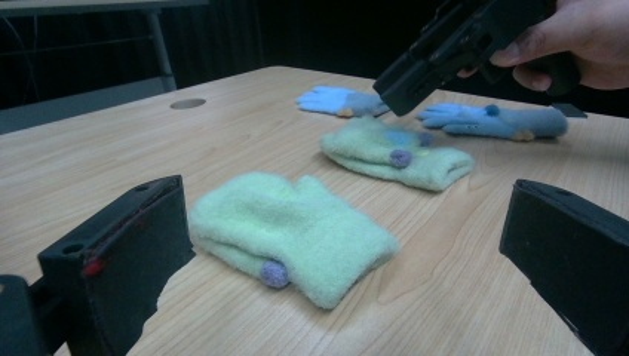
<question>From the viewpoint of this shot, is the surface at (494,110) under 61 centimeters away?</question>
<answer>yes</answer>
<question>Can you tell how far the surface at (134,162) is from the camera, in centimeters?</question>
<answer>~30 centimeters</answer>
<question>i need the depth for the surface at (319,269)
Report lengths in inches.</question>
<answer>~6 inches</answer>
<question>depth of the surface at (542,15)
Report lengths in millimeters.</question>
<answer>~206 millimeters</answer>
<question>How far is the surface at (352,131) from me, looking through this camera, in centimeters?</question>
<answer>~27 centimeters</answer>
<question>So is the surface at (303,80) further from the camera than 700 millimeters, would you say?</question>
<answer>no</answer>
